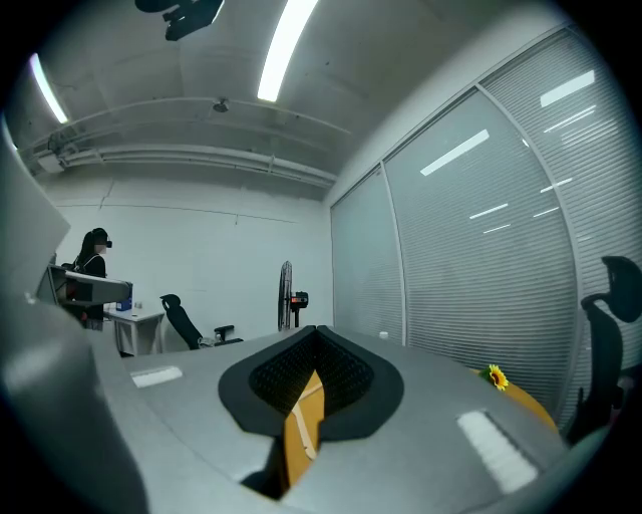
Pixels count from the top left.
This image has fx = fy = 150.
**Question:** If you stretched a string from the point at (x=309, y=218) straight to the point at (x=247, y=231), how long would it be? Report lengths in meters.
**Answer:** Looks like 0.96 m.

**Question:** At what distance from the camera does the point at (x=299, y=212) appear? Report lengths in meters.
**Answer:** The point at (x=299, y=212) sits about 2.33 m away.

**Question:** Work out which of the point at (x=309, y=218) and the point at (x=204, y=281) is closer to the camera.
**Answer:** The point at (x=204, y=281).

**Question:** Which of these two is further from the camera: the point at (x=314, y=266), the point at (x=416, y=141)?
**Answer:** The point at (x=314, y=266), it's more distant.

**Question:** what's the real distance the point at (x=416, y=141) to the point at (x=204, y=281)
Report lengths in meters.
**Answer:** About 2.61 m.

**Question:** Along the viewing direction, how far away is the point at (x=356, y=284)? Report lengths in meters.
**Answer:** Roughly 1.57 m.

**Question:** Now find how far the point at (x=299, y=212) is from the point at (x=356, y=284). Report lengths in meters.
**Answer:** roughly 1.42 m

